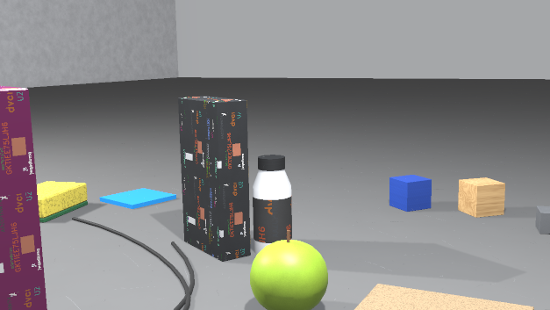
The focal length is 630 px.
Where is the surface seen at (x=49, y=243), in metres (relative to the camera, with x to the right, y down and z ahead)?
(-0.268, 0.105, 0.748)

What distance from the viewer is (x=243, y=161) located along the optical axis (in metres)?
0.67

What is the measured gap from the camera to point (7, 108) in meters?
0.31

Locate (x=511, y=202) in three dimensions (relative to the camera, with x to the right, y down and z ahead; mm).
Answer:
(344, 69, 906)

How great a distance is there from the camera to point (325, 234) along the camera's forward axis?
2.512 feet

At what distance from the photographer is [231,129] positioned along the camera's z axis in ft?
2.15

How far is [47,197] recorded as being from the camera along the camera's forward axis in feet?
2.78

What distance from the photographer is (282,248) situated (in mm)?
517

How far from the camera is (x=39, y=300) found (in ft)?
1.09

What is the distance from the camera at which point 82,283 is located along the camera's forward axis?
615 millimetres

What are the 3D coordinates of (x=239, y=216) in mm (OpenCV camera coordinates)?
(-38, 66, 675)

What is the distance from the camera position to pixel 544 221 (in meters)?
0.74
